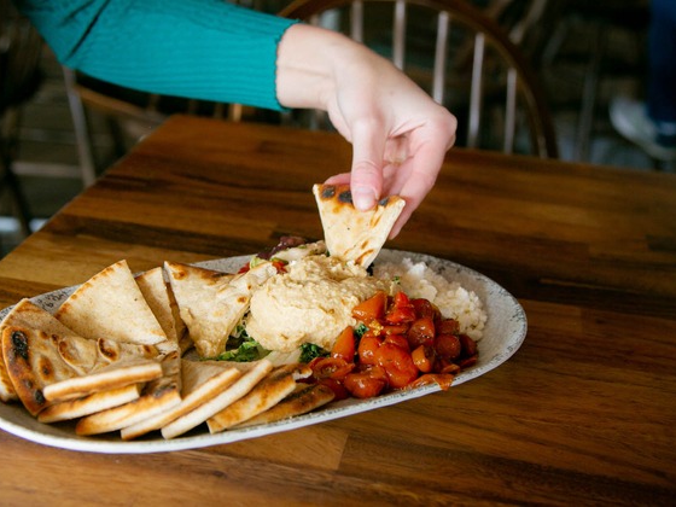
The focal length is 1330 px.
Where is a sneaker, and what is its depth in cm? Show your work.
Position in the image: (641, 129)
Edges: (611, 100), (672, 159)
Size in the image = sqrt((672 - 611)^2 + (159 - 100)^2) = 85 px
Physical size: about 14.4 cm
Distance = focal length * physical size / size in the image = 1330 * 14.4 / 85 = 225.3 cm
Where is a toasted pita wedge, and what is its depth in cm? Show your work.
Position in the image: (192, 394)
Edges: (126, 440), (231, 366)
Size in the image = sqrt((231 - 126)^2 + (440 - 366)^2) = 128 px
Physical size: about 8.2 cm
Distance = focal length * physical size / size in the image = 1330 * 8.2 / 128 = 85.2 cm
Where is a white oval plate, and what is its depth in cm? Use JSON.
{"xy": [64, 433], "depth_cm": 85.0}
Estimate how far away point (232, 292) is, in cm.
95.7
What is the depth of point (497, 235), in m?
1.13
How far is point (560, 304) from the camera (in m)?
1.03
